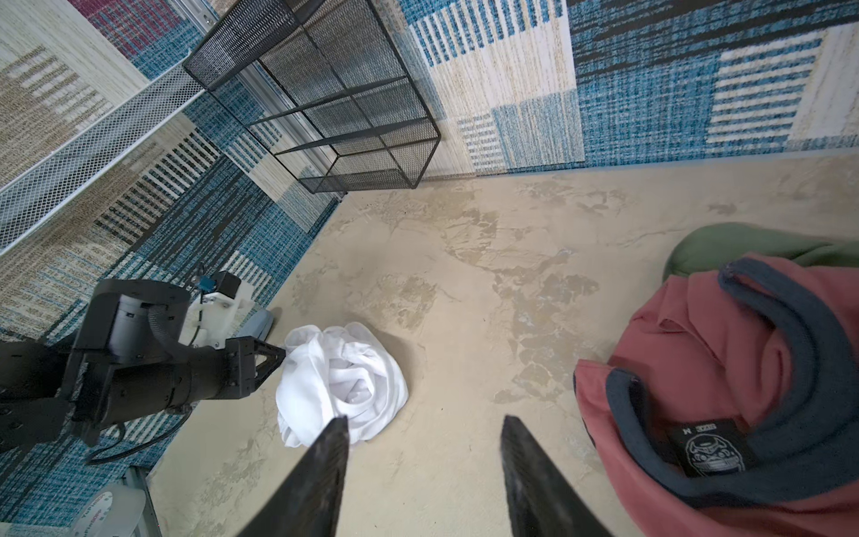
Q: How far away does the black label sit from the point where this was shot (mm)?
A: 187 mm
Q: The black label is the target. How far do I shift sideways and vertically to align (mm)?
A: right by 180 mm; down by 91 mm
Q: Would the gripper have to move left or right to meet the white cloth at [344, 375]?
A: left
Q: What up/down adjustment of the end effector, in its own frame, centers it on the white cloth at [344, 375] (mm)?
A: down by 207 mm
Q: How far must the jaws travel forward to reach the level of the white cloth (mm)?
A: 227 mm
